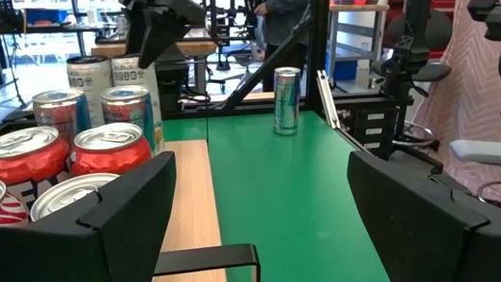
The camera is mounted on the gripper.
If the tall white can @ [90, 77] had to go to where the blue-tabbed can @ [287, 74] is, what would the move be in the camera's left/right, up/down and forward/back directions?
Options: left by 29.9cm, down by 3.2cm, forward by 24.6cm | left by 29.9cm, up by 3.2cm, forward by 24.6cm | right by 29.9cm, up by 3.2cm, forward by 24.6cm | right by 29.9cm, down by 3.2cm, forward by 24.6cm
right by 29.9cm, up by 3.2cm, forward by 24.6cm
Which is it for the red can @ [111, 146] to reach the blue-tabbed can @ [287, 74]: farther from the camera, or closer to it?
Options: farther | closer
farther
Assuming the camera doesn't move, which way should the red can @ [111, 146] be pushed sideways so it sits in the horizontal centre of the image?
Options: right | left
right
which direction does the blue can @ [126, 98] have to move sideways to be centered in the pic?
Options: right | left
right
